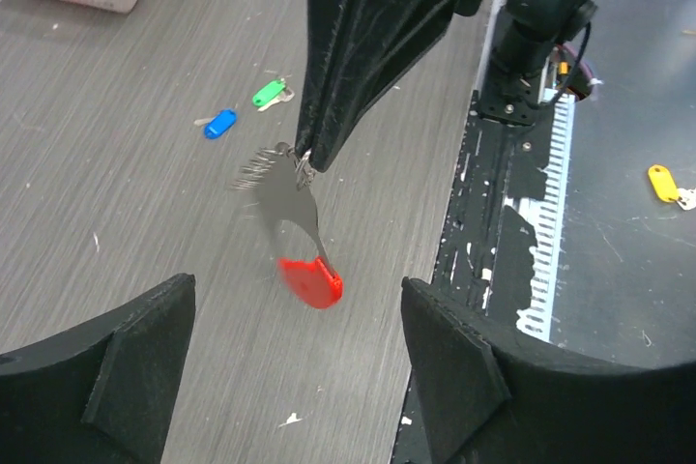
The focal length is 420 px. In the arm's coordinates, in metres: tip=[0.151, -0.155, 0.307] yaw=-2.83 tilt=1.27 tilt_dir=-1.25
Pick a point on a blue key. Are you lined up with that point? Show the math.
Blue key: pixel (222, 121)
Going straight down, the gripper lands at: (309, 366)
Offset right in the image ≈ -0.106 m
Offset up in the image ≈ 0.297 m
Image right, in the arm's axes = (cos(yaw), sin(yaw)) = (cos(-2.83), sin(-2.83)) = (-0.952, -0.307)
Image up, in the arm's axes = (-sin(yaw), cos(yaw)) = (0.307, -0.952)
Move = offset right × image right + offset up × image up = -0.106 × (-0.952, -0.307) + 0.297 × (0.307, -0.952) = (0.192, -0.250) m
Target = tip + move = (0.151, -0.155) + (0.192, -0.250) = (0.343, -0.405) m
Length of the move = √(0.192² + (-0.250)²) = 0.315 m
Lined up (within 0.02 m)? 0.315 ≥ 0.02, so no
